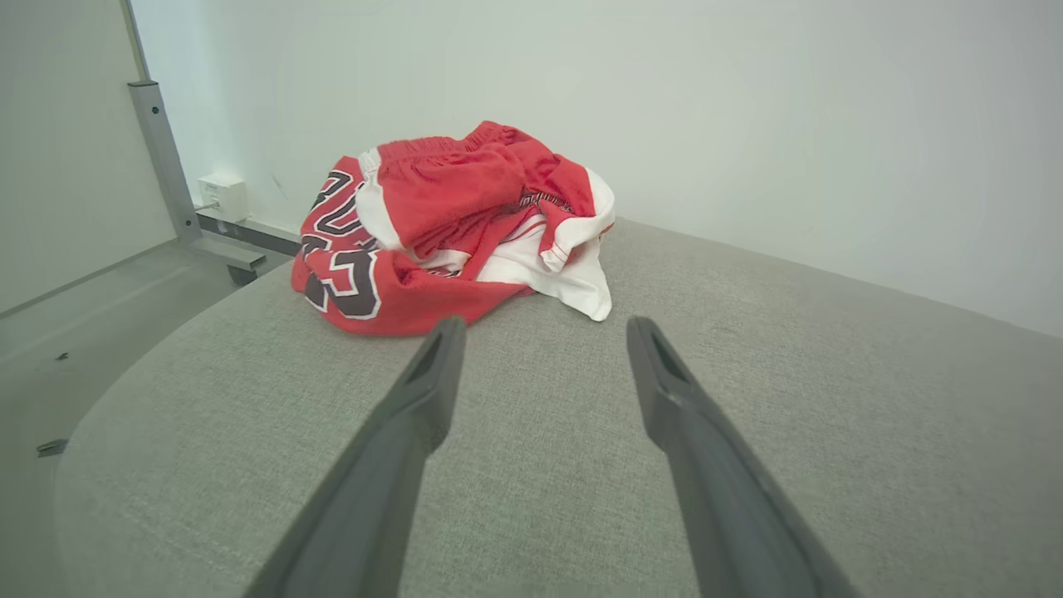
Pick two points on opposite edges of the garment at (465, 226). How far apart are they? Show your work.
Actual size: about 22.7 cm
Opposite edges: (302, 239), (613, 215)
Apparent size = sqrt((613 - 302)^2 + (239 - 215)^2) = 312 px
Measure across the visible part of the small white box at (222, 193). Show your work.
Actual size: about 10.5 cm
Opposite edges: (219, 173), (228, 221)
Apparent size = sqrt((228 - 219)^2 + (221 - 173)^2) = 49 px
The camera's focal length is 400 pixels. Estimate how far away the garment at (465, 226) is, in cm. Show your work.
Distance = focal length * actual size / apparent size = 400 * 22.7 / 312 = 29.1 cm
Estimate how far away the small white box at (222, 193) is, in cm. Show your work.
Distance = focal length * actual size / apparent size = 400 * 10.5 / 49 = 85.7 cm
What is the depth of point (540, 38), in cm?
61.2
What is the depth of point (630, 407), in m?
0.245
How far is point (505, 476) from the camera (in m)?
0.208
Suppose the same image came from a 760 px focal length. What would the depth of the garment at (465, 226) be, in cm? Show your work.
Distance = focal length * actual size / apparent size = 760 * 22.7 / 312 = 55.3 cm
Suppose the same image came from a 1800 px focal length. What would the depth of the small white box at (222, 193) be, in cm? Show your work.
Distance = focal length * actual size / apparent size = 1800 * 10.5 / 49 = 385.7 cm
